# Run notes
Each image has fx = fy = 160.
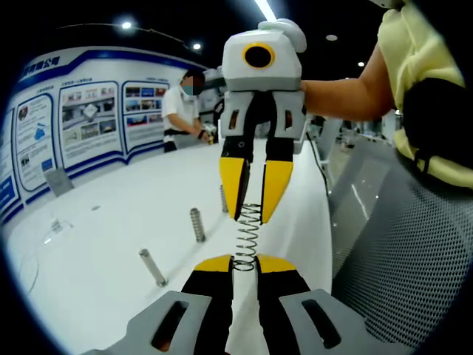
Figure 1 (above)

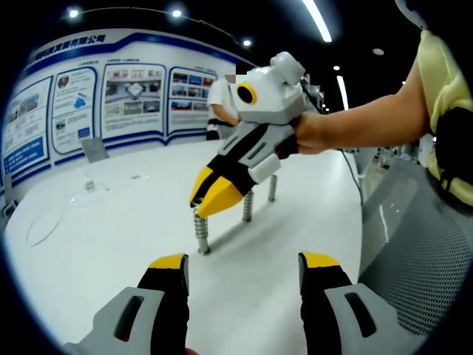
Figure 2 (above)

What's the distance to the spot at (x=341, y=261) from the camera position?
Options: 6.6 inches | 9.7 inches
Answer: 6.6 inches
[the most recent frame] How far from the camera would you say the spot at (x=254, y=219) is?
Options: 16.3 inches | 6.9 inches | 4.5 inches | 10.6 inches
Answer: 10.6 inches
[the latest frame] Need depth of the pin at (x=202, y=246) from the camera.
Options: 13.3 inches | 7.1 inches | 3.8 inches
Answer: 7.1 inches
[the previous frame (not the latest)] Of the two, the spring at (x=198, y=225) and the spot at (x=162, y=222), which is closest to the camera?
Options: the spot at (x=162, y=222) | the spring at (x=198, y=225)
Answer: the spring at (x=198, y=225)
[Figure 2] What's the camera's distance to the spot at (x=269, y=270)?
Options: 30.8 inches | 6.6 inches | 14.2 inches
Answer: 6.6 inches
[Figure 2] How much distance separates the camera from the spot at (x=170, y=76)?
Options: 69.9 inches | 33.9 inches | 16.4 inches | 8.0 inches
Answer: 69.9 inches
